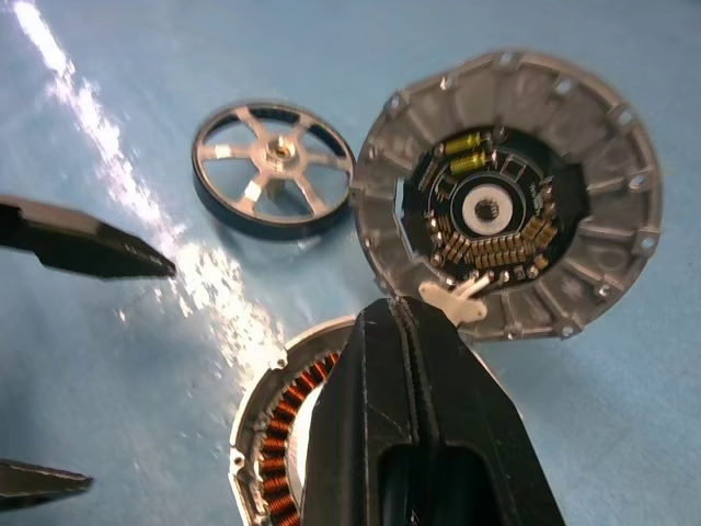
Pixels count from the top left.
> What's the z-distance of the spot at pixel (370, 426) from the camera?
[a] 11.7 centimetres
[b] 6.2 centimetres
b
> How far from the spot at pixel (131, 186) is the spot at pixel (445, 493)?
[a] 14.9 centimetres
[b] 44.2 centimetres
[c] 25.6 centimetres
c
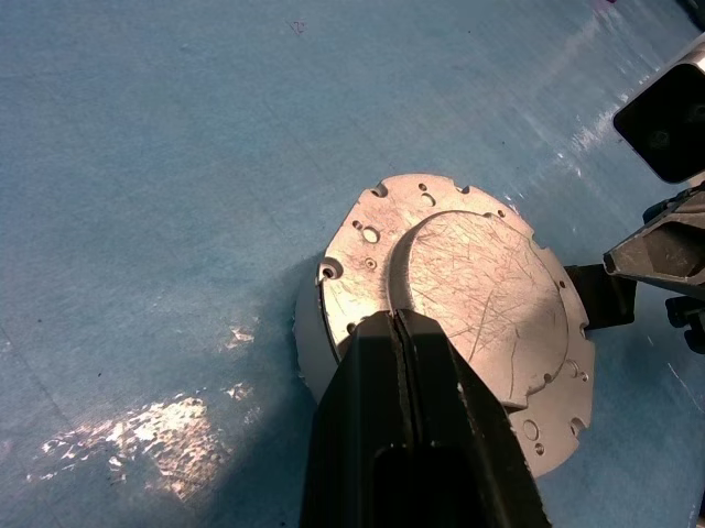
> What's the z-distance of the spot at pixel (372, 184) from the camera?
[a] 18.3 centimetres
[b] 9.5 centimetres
a
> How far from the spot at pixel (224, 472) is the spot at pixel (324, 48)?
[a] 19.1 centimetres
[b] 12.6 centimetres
a
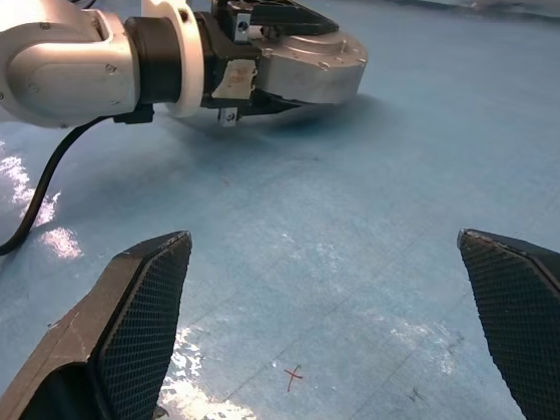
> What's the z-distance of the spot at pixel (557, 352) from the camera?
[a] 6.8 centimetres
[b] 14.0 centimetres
a
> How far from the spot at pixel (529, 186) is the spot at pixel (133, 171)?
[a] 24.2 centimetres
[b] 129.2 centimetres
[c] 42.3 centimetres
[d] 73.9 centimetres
a
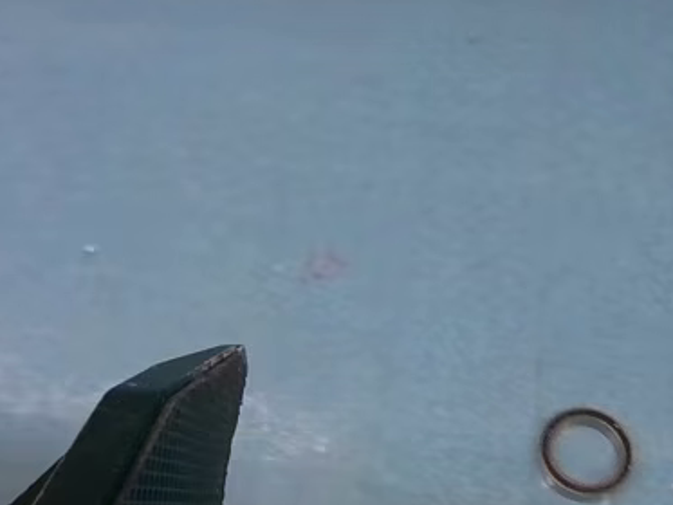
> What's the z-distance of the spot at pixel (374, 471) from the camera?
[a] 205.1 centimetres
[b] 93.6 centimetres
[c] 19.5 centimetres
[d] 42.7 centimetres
c
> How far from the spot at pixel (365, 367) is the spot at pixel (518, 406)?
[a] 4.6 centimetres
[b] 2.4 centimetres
a
